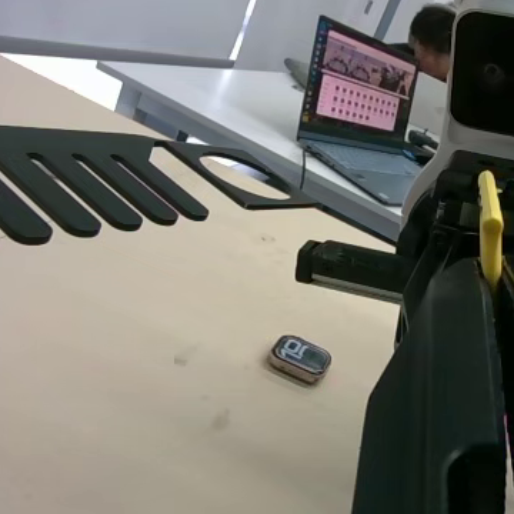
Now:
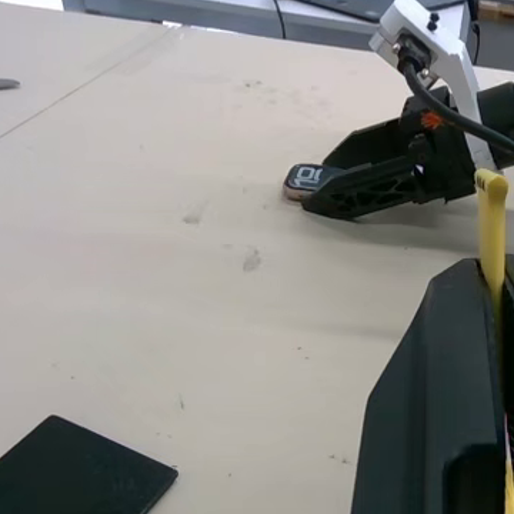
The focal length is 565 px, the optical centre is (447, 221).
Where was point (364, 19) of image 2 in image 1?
[376, 199]
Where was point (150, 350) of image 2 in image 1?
[107, 489]
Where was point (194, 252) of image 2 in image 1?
[174, 395]
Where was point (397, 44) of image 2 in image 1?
moved
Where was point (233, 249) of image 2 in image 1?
[208, 403]
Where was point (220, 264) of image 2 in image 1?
[193, 416]
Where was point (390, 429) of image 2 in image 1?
on the gripper
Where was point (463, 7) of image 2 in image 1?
hidden
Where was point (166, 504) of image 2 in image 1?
out of view
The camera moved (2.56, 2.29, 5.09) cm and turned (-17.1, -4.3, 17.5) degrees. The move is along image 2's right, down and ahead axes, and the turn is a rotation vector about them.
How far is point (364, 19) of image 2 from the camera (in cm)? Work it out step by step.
In image 1: (376, 199)
Lens distortion: small
With the camera's turn undone = (376, 199) rotated by (17.1, 4.3, -17.5) degrees = (386, 44)
Shift in y = 44 − 19 = 25 px
Pixels from centre = 44 − 221 = -177 px
Depth = (focal length × move down − pixels from centre × move ahead) / shift = (565 × 2.29 − (-177) × 5.09) / 25 = (1293.85 − (-900.93)) / 25 = 2194.78 / 25 = 87.8 cm
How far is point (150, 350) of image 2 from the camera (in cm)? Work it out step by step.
In image 1: (107, 489)
Lens distortion: too large to triangulate
Depth by eye ≈ 24.1 cm
